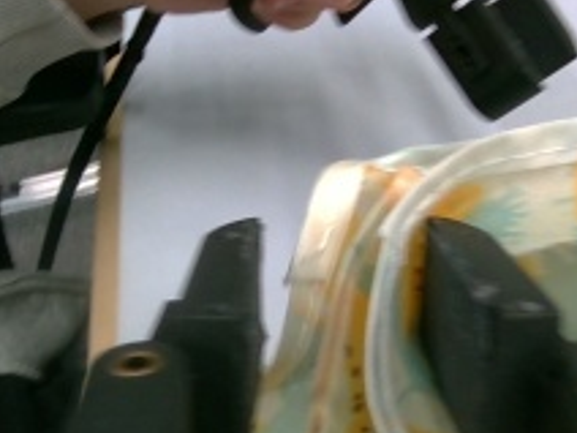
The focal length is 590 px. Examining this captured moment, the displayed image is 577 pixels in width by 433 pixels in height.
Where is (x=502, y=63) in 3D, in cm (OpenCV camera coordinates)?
(7.2, -5.1, 20.1)

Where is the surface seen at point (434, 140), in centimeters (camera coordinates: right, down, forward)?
(7.8, -4.1, 31.8)

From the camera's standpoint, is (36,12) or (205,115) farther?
(205,115)

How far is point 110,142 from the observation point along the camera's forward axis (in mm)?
358

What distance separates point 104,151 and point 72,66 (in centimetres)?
5.1

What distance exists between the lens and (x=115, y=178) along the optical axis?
1.108 feet

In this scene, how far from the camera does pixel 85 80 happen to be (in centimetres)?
32.2

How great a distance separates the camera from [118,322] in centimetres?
27.2

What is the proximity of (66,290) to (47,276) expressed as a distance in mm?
16

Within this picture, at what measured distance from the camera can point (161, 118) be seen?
366mm

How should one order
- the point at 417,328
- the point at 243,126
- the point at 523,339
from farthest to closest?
the point at 243,126
the point at 417,328
the point at 523,339

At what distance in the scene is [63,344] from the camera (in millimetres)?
375

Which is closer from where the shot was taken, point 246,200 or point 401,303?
point 401,303

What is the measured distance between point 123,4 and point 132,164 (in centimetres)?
9.0

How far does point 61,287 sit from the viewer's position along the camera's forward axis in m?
0.385

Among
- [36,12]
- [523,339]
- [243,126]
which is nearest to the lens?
[523,339]

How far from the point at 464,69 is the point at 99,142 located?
0.754 ft

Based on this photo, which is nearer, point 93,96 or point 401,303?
point 401,303

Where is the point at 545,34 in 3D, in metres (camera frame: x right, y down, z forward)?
(0.107, -0.076, 0.246)

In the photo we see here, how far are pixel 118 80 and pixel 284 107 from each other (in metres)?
0.096

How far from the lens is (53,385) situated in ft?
1.156

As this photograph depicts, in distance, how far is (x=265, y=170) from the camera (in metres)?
0.323

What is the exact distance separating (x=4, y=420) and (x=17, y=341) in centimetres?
5.2
